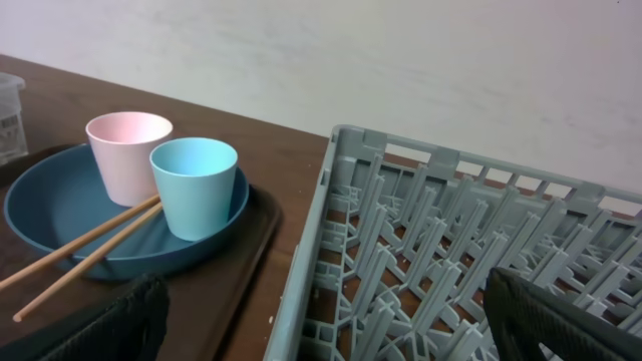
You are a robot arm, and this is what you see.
With respect to the fingers, the dark blue plate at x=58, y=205 is located on the left.
With respect to the fingers, the brown serving tray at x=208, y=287 is located on the left.
With respect to the fingers, the pale pink cup is located on the left.
The dark blue plate sits 308mm from the camera.
In the pointing direction, the distance still to close between the jaws and the pale pink cup is 253mm.
Moving straight along its axis, the tool tip reaches the level of the brown serving tray after 146mm.
